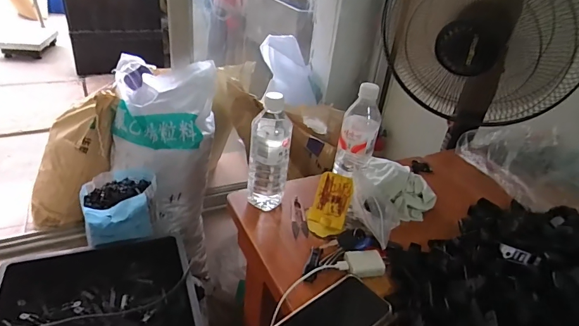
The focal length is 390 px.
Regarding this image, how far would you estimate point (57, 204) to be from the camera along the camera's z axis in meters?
1.364

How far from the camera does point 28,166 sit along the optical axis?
5.852 ft

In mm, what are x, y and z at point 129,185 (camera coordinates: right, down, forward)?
(-434, 60, 1040)

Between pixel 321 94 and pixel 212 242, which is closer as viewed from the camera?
pixel 212 242

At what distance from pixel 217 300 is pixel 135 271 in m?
0.359

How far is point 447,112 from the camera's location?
1.023m

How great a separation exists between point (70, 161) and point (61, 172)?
7.6 cm

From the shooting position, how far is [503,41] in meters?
0.811

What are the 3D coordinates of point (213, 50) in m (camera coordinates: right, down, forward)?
(-0.508, -0.750, 2.570)

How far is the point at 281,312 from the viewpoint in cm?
54.0

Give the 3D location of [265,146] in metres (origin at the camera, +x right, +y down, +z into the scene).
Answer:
(-0.040, -0.027, 0.632)

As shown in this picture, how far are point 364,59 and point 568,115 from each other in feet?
2.788

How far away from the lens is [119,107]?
1.158 m

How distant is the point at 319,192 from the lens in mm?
667

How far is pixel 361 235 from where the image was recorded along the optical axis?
0.643 meters

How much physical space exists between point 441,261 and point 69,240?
1.242m

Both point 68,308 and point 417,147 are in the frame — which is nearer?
point 68,308

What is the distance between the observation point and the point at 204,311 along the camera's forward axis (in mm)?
1164

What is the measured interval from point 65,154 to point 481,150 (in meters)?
1.233

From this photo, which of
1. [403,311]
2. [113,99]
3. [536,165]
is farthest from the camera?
[113,99]

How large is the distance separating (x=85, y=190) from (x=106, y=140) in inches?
9.34

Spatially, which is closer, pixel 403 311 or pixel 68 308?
pixel 403 311

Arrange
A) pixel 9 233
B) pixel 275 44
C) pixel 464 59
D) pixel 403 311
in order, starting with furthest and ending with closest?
pixel 275 44 > pixel 9 233 > pixel 464 59 > pixel 403 311
